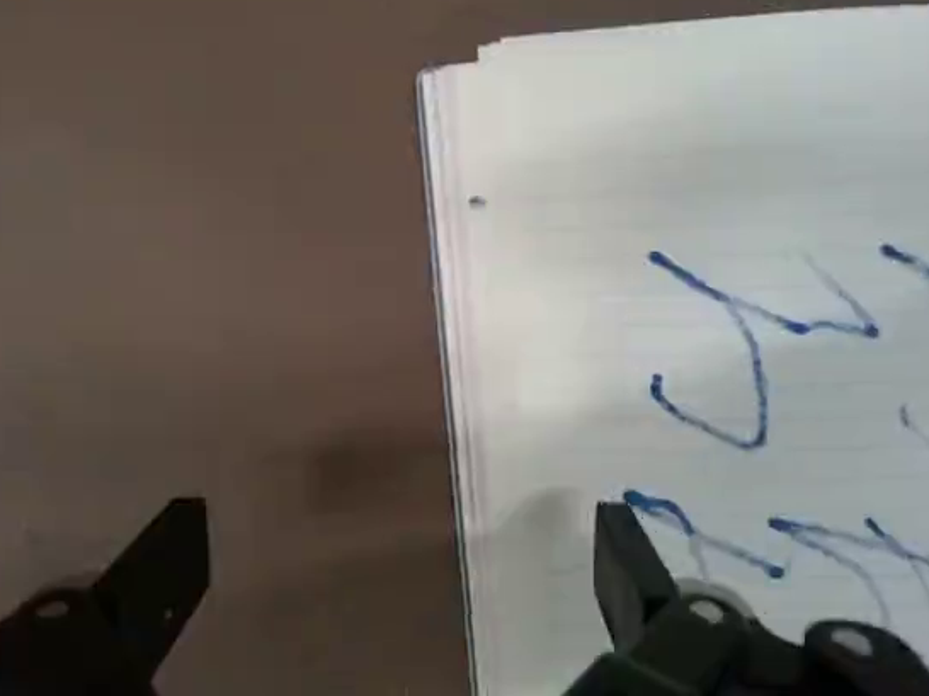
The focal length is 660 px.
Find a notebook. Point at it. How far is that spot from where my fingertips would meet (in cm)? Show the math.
Where the fingertips would meet: at (405, 511), depth ≈ 15.6 cm
Notebook: at (706, 227), depth ≈ 15.8 cm
Forward = object depth − fingertip depth = 15.8 − 15.6 = 0.2 cm
Right of the fingertips ≈ 7.2 cm
Down from the fingertips ≈ -6.7 cm
Distance = √(forward² + right² + down²) = √(0.2² + 7.2² + (-6.7)²) = 9.8 cm
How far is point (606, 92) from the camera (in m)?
0.156
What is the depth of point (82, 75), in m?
0.166
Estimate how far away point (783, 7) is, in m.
0.160
